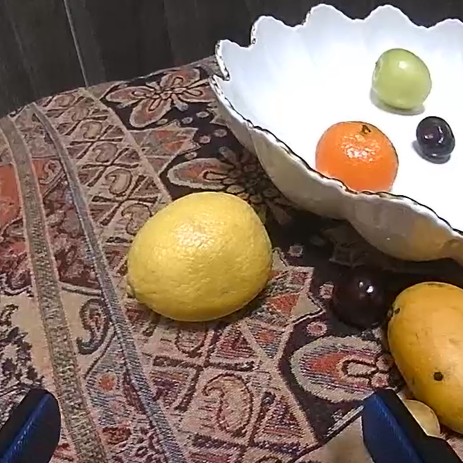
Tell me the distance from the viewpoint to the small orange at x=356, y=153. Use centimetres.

About 20.6 centimetres from the camera.

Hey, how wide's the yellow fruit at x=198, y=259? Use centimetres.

I'd estimate 5.9 centimetres.

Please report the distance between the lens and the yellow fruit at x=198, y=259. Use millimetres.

About 164 millimetres.

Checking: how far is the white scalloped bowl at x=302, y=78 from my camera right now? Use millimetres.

Maybe 297 millimetres.

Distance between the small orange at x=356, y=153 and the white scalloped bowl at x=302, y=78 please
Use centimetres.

I get 12.7 centimetres.

